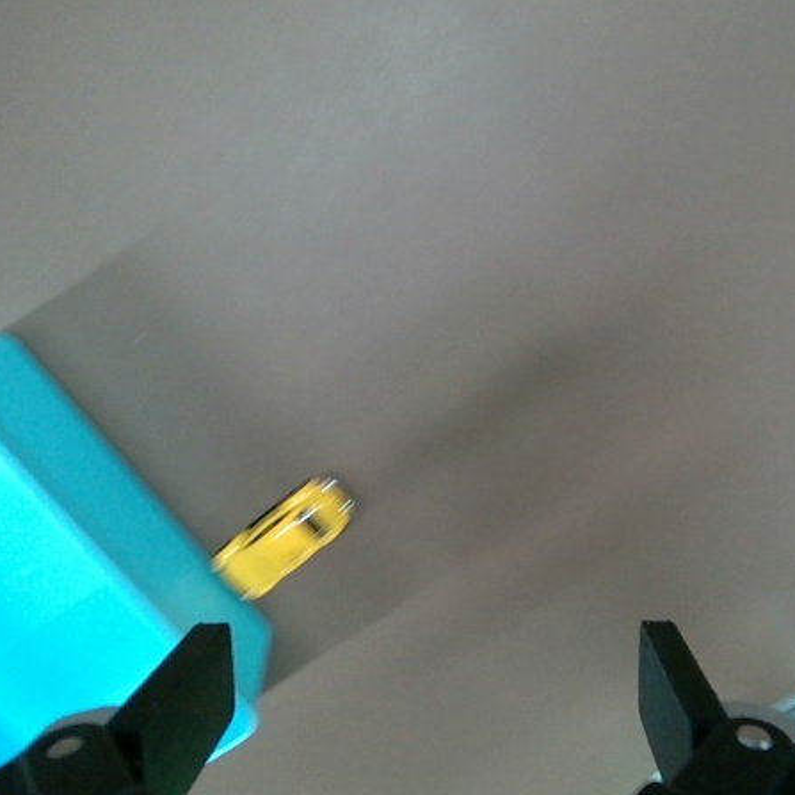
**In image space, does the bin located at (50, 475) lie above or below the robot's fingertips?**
above

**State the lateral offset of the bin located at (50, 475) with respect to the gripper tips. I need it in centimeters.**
25.2cm left

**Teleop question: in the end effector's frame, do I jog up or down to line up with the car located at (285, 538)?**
down

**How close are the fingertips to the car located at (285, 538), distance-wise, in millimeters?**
378mm

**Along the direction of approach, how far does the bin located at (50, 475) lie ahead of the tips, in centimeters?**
24.9cm

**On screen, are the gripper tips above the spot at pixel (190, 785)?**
yes

